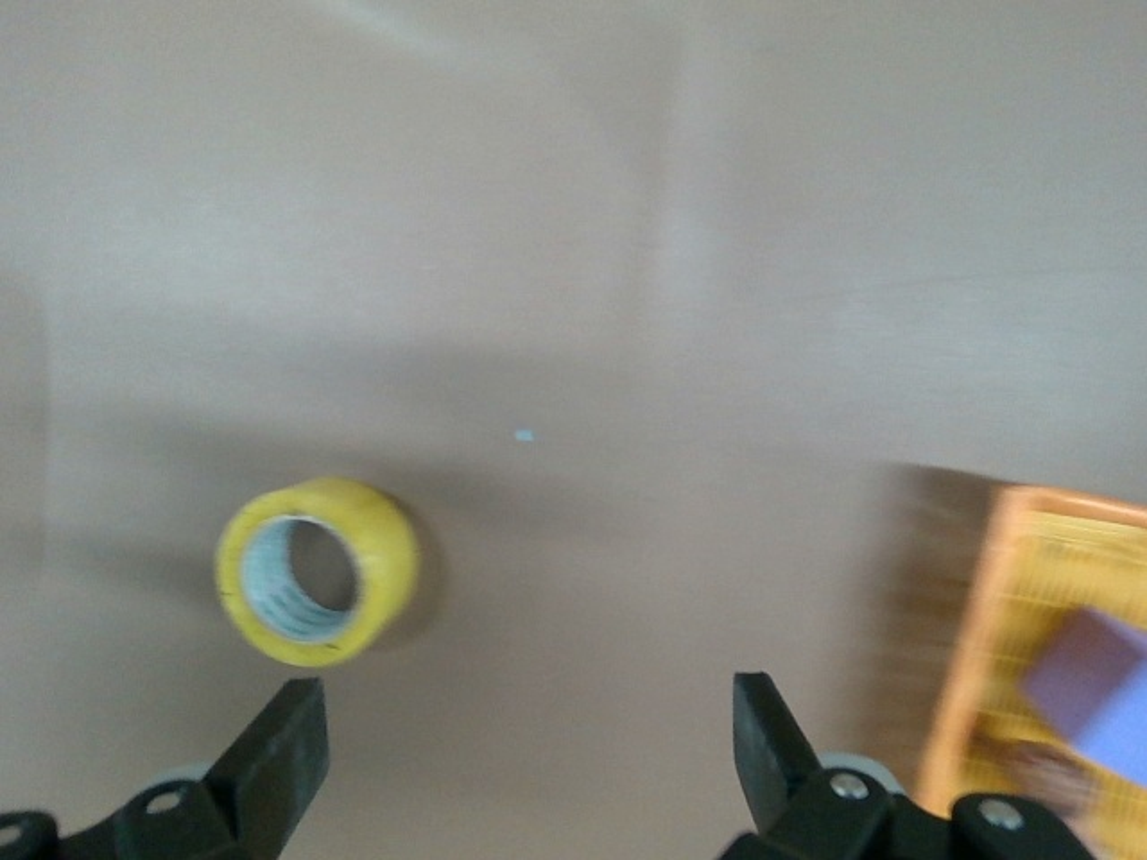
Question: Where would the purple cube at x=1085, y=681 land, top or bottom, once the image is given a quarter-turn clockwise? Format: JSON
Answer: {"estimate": "bottom"}

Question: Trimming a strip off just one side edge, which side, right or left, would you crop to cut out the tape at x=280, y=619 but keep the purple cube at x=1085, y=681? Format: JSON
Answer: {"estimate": "left"}

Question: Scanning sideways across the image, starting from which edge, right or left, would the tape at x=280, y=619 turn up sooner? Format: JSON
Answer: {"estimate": "left"}

